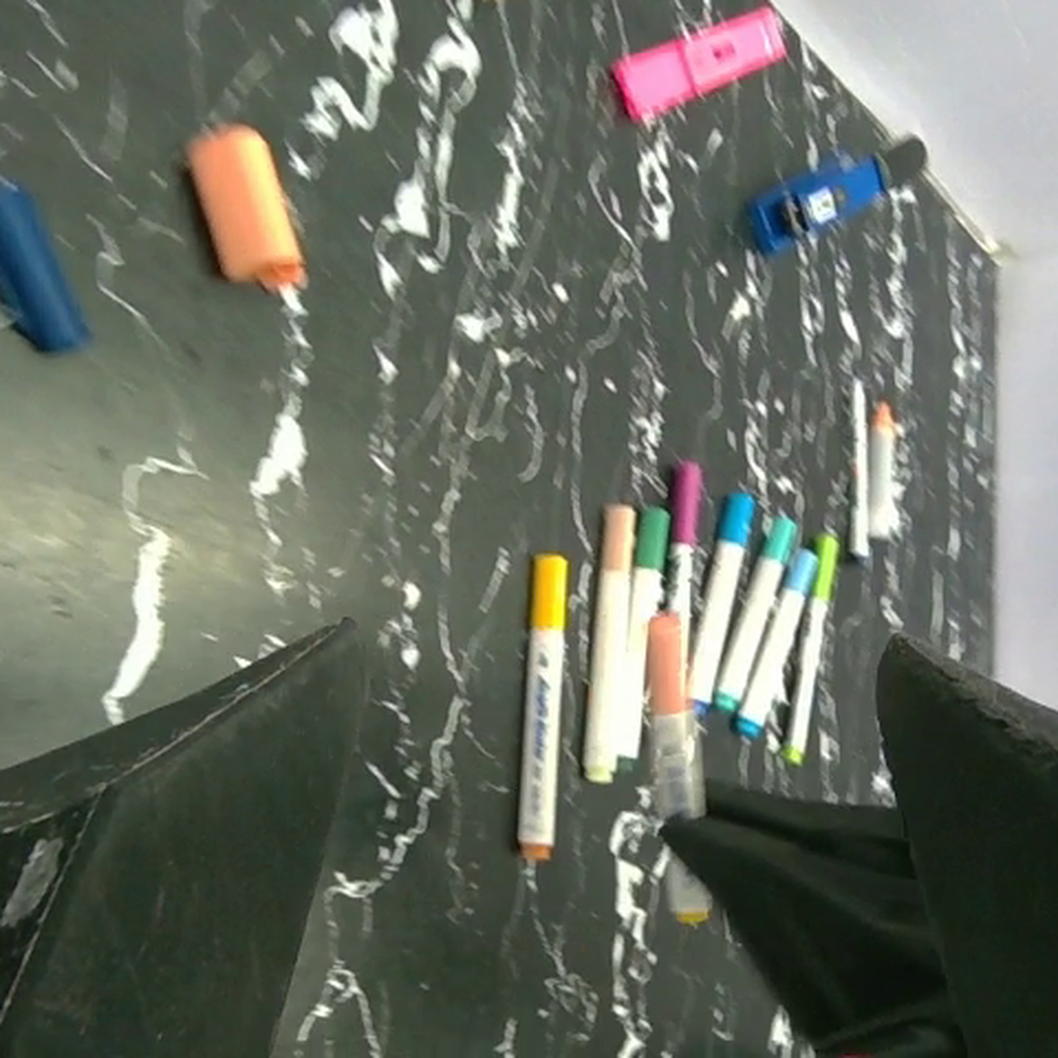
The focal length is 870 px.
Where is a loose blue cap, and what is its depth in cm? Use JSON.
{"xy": [25, 265], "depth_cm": 21.8}
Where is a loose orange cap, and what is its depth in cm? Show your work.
Pixel: (245, 201)
Opposite edges: (205, 224), (287, 197)
Size in the image = √((287 - 205)² + (224 - 197)²) = 86 px
Real size ≈ 2.5 cm
Distance = focal length × real size / size in the image = 870 × 2.5 / 86 = 25.3 cm
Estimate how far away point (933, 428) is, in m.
0.712
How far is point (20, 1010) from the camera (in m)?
0.068
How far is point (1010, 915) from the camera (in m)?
0.095
